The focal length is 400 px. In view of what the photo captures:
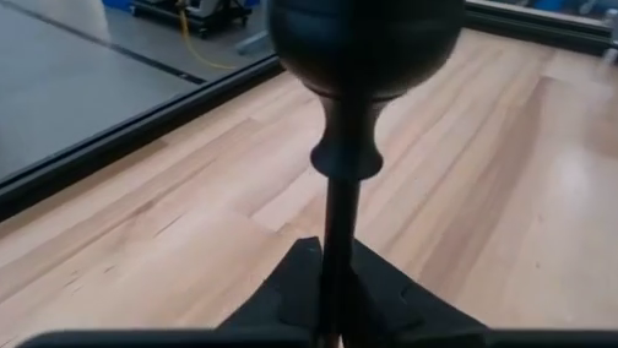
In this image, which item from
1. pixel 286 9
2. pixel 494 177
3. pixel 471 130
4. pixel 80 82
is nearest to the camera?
pixel 286 9

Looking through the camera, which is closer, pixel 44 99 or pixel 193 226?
pixel 193 226

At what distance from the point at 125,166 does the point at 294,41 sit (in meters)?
0.289

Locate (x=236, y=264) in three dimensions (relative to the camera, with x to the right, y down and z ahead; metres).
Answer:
(-0.046, 0.056, 0.244)

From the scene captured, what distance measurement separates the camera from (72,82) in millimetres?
2330

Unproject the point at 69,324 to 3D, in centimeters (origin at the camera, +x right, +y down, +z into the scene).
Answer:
(-13.0, 8.1, 20.6)

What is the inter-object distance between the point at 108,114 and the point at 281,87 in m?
1.944

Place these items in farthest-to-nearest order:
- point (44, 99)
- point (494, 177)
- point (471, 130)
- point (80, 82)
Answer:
point (80, 82) → point (44, 99) → point (471, 130) → point (494, 177)

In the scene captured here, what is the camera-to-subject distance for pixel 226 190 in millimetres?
299

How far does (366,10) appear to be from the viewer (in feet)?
0.205

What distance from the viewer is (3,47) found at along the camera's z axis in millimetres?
2674

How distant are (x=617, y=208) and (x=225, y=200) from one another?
11.60 inches

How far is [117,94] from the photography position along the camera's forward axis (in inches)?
88.13

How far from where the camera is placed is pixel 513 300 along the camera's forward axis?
0.234 m

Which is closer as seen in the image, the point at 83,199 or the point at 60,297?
the point at 60,297

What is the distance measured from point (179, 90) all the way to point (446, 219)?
2266 mm

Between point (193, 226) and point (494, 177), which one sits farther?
point (494, 177)

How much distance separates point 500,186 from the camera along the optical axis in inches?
12.58

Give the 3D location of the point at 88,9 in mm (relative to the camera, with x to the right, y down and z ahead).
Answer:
(-1915, -1433, 3382)

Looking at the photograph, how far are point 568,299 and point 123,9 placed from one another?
387.9 centimetres

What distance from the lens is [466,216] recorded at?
29.0 cm

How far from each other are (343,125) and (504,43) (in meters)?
0.607

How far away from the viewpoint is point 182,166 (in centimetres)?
32.0
